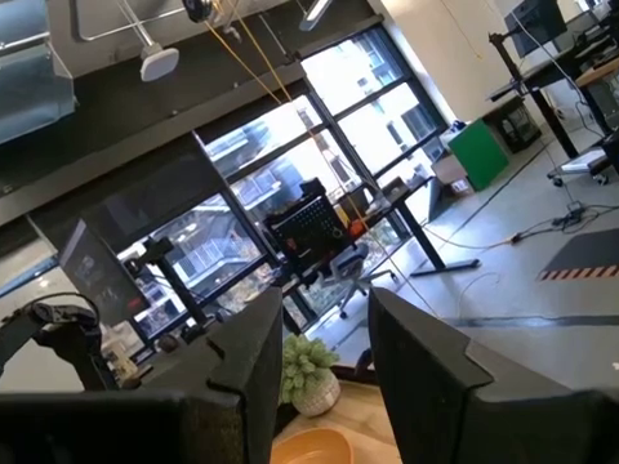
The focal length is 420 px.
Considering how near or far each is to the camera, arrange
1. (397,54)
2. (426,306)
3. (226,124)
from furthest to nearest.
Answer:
(397,54), (226,124), (426,306)

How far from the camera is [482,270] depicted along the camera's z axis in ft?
10.30

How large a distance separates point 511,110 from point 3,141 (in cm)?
506.1

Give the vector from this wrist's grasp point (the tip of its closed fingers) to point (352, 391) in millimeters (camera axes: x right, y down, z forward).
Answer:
(74, 279, 674)

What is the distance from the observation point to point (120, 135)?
3547mm

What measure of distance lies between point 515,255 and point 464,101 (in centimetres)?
246.6

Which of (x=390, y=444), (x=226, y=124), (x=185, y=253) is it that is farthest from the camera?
(x=226, y=124)

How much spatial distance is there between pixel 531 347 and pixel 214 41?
377.6 centimetres

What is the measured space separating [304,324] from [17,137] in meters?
2.74

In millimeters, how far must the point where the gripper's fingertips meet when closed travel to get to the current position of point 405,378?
33

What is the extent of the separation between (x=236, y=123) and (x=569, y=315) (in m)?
3.20

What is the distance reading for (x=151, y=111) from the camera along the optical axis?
3702 mm

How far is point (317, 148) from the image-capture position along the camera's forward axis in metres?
4.43

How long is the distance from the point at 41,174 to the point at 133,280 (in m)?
2.75

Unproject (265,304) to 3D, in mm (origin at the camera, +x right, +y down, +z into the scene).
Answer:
(-10, 16, 92)

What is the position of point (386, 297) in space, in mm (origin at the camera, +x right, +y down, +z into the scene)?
(18, 15, 99)

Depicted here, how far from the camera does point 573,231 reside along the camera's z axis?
9.330ft

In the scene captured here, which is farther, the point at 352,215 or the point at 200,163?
the point at 200,163

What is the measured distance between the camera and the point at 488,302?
267.5cm

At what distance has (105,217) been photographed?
342.5cm

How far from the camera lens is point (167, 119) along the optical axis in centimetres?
374.5

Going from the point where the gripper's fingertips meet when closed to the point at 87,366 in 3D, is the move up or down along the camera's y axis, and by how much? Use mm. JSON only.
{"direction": "down", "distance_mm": 218}

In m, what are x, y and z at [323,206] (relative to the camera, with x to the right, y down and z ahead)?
(0.085, -0.163, 2.733)

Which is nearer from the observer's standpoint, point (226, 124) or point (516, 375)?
point (516, 375)

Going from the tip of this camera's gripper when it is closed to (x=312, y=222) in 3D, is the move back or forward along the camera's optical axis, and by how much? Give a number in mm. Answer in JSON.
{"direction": "forward", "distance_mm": 2582}

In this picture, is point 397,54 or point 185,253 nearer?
point 185,253

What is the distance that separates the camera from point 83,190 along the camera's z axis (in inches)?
133.57
